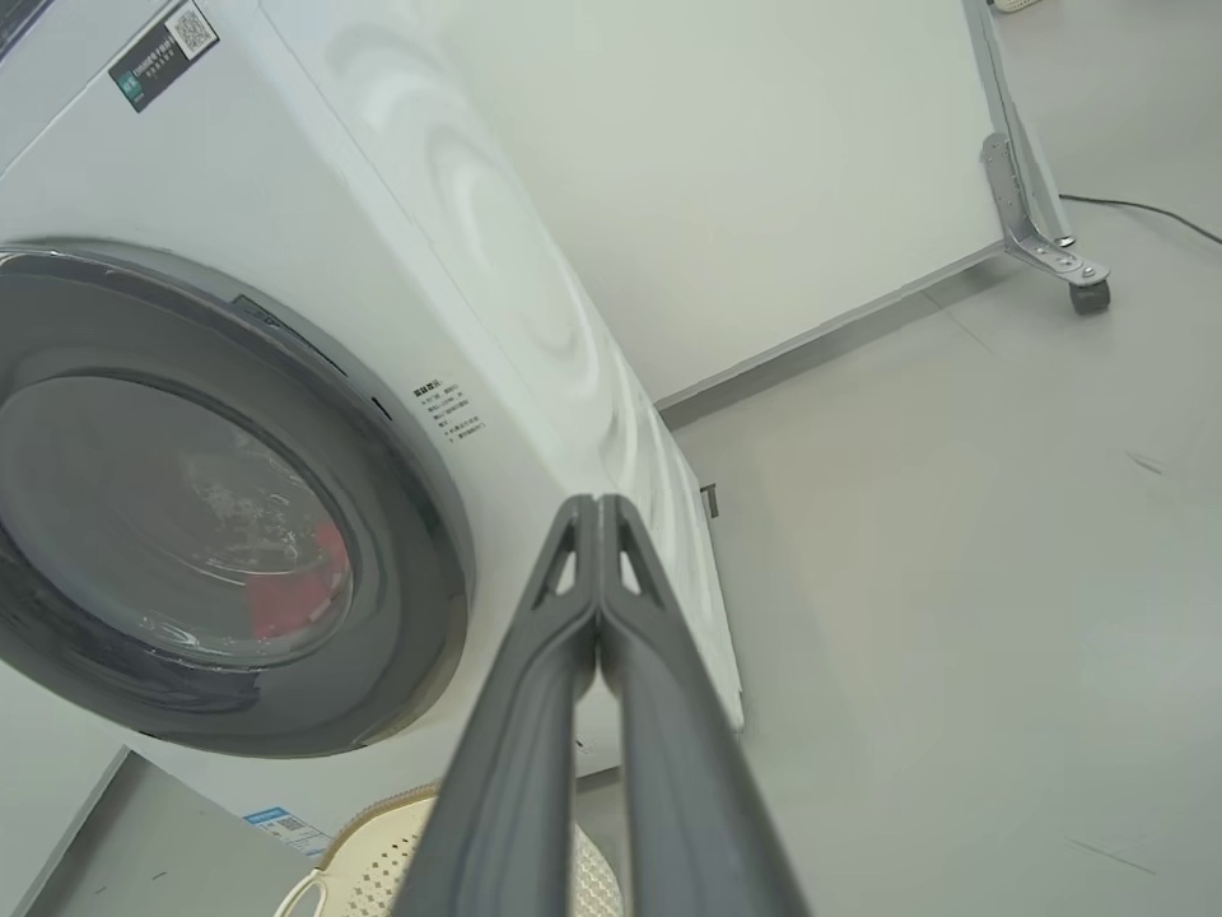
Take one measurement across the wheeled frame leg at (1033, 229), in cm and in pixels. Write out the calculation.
Physical size ≈ 24.8 cm
Endpoints: (984, 164), (1096, 312)
Apparent size = √((1096 - 984)² + (312 - 164)²) = 186 px
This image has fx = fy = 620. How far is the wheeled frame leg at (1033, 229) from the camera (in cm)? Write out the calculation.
Distance from the camera = focal length · physical size / apparent size = 620 · 24.8 / 186 = 82.7 cm
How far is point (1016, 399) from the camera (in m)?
0.746
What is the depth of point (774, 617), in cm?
70.0
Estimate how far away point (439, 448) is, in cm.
43.2
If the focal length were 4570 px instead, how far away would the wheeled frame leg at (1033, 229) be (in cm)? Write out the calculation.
Distance from the camera = focal length · physical size / apparent size = 4570 · 24.8 / 186 = 609.3 cm
